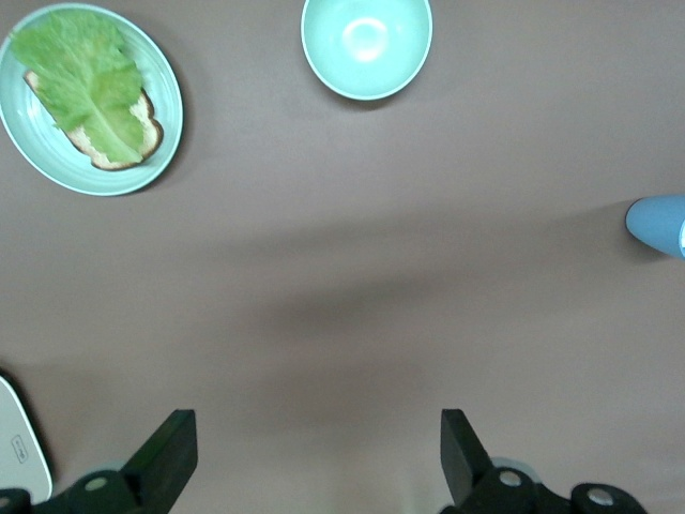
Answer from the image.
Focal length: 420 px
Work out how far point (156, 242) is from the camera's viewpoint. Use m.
Depth: 0.528 metres.
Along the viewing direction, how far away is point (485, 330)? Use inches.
About 22.7 inches.
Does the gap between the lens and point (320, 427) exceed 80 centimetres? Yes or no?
no
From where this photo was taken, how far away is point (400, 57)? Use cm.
About 46.6 centimetres from the camera.
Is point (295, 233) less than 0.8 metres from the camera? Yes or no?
yes
